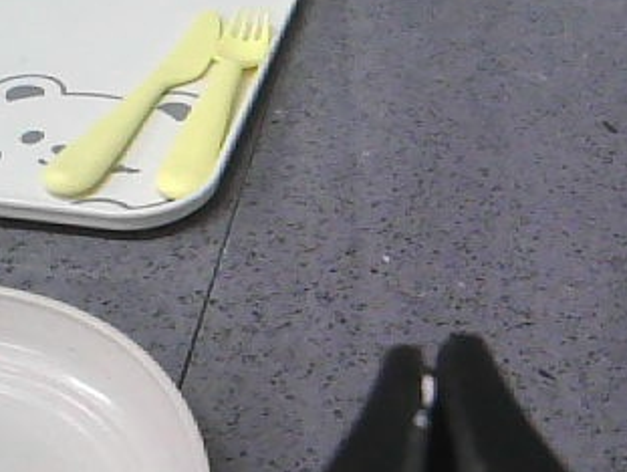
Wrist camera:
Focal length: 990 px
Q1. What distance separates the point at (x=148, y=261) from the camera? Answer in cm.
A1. I'd estimate 39.2 cm.

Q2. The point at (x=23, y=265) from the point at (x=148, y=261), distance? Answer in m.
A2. Roughly 0.045 m in a straight line.

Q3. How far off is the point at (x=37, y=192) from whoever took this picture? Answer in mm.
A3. The camera is 417 mm from the point at (x=37, y=192).

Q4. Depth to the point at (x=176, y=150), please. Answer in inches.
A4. About 17.0 in from the camera.

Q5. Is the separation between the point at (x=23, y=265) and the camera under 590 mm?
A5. Yes.

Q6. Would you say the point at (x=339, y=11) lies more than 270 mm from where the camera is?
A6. Yes.

